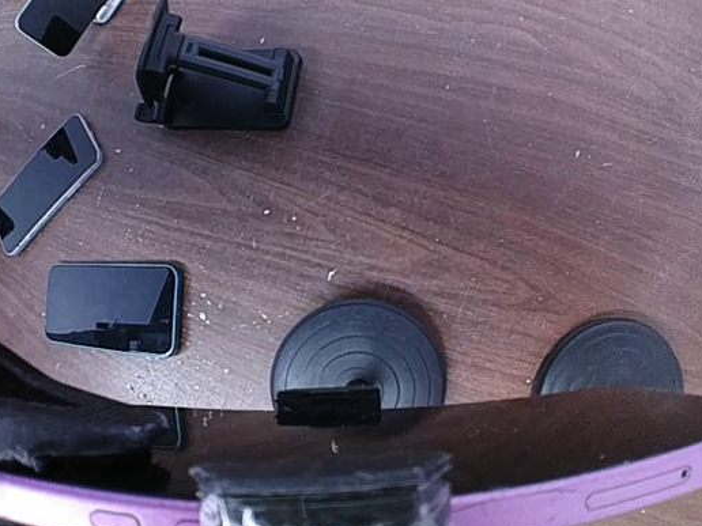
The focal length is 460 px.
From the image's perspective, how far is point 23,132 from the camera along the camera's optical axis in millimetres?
395

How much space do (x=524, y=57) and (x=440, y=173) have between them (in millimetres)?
117

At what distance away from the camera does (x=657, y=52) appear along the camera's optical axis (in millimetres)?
292

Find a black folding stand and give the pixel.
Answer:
(216, 84)

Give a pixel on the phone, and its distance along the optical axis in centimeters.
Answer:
(591, 495), 5.2 centimeters

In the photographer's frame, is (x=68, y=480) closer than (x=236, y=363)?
Yes

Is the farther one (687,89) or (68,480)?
(687,89)

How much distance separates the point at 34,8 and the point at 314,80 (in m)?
0.294

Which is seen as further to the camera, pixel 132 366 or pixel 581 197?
pixel 132 366

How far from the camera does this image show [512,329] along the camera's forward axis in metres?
0.292

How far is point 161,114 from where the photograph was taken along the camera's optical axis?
0.342 m

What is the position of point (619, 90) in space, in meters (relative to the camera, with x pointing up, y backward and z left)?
(0.129, -0.295, -0.207)

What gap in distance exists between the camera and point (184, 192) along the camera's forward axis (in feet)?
1.136

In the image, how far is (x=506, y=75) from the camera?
1.024 ft

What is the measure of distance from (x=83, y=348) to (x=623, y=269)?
0.428 metres

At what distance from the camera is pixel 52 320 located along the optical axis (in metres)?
0.351

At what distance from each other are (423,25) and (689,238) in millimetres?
259

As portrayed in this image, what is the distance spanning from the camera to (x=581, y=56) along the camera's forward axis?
303 millimetres

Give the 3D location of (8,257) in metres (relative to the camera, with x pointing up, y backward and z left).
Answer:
(0.003, -0.377, 0.344)
